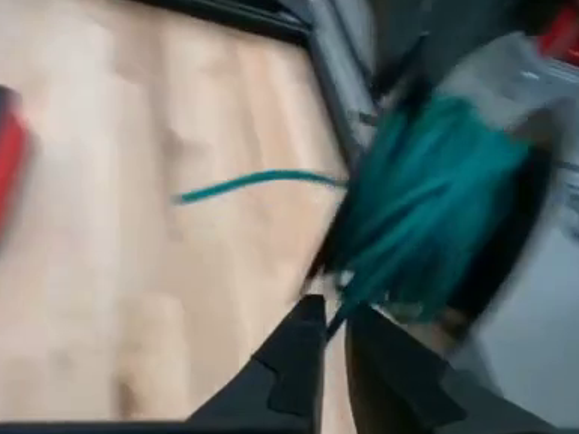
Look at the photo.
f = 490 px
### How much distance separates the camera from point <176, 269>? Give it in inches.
About 13.9 inches from the camera.

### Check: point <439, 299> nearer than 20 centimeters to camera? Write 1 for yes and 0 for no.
1

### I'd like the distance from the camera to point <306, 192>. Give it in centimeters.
It's about 45.9 centimeters away.

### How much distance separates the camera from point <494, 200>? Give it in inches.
It's 4.3 inches away.

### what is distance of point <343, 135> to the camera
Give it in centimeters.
That's 52.0 centimeters.

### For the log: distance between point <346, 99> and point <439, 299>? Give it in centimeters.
I'd say 46.4 centimeters.

